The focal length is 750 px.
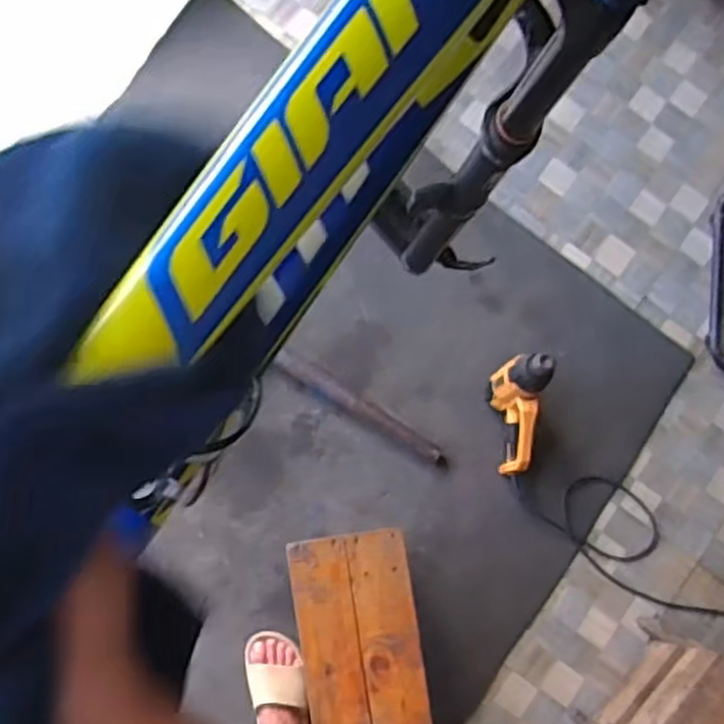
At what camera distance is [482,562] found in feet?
4.840

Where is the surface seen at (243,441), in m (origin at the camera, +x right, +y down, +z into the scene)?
(-0.237, 0.165, 1.496)

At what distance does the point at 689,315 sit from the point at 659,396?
7.41 inches

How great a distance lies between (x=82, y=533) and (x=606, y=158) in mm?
1612

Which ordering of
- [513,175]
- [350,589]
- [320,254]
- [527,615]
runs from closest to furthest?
1. [320,254]
2. [350,589]
3. [527,615]
4. [513,175]

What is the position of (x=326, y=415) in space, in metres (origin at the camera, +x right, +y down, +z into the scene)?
(-0.072, 0.115, 1.516)

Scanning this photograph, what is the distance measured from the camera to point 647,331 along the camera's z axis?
154.5 centimetres

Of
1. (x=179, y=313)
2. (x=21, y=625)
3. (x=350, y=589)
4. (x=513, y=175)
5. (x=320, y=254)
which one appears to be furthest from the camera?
(x=513, y=175)

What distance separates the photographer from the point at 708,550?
1.508 meters

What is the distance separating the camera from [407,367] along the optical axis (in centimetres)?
151.0

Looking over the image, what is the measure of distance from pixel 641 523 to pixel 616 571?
111 millimetres

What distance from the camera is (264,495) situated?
1.482 m

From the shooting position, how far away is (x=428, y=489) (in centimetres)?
149.8

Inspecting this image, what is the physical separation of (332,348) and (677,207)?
78.7 centimetres

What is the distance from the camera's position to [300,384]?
4.987 feet

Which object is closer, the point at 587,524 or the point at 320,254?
the point at 320,254

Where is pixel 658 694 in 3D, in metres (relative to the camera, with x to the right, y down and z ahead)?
(0.537, 0.600, 1.259)

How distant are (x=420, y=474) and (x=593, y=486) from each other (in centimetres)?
35.8

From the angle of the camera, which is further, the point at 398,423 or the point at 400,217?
the point at 398,423

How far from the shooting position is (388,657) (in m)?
1.181

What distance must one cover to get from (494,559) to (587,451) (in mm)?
304

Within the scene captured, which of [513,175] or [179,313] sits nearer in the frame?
[179,313]

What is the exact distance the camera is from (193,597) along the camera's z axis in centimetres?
38.7
